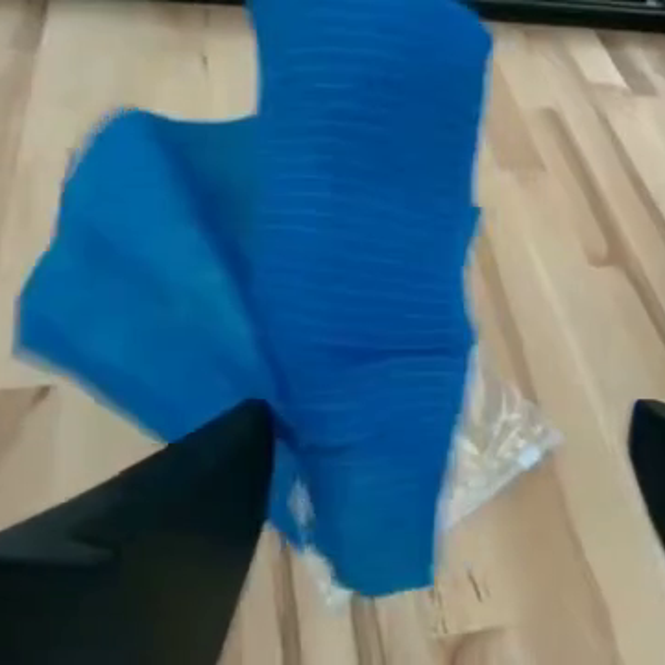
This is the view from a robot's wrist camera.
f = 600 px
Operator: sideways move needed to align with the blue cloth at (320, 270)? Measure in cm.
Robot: 2.5 left
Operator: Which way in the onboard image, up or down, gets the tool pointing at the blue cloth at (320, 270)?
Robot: up
